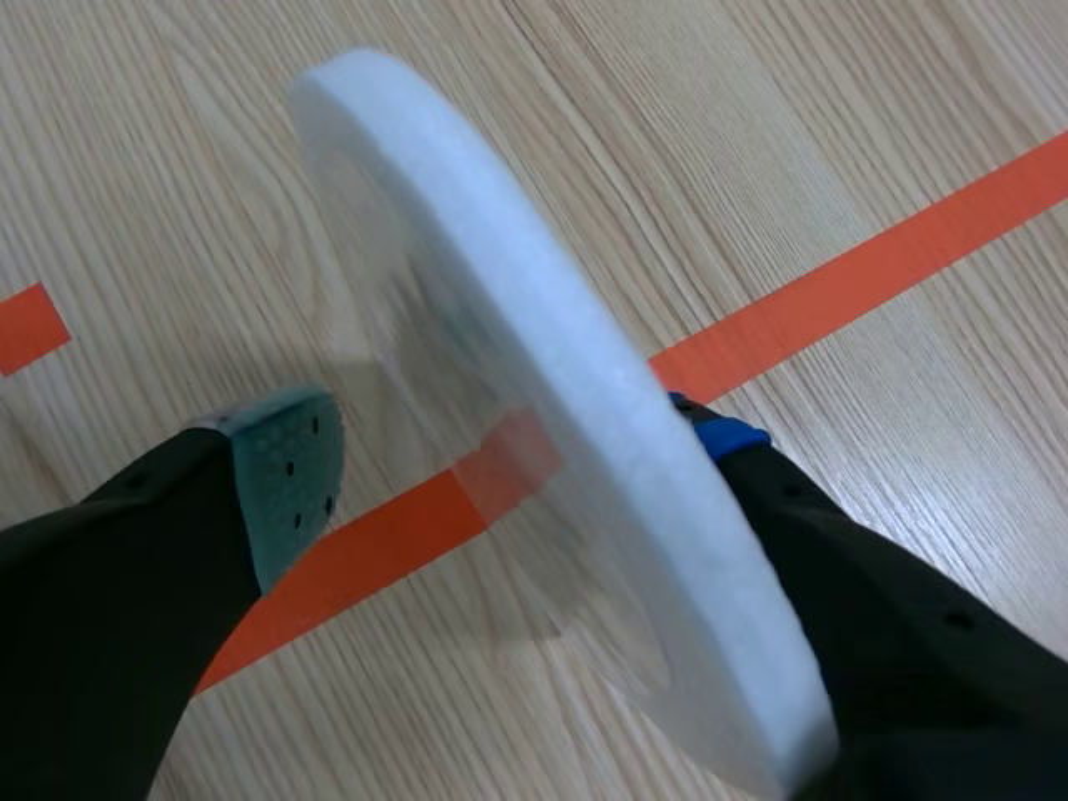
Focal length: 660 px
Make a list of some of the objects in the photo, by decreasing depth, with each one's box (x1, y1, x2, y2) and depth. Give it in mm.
red tape strip: [202, 132, 1068, 688], 187 mm
red tape strip: [0, 284, 70, 377], 187 mm

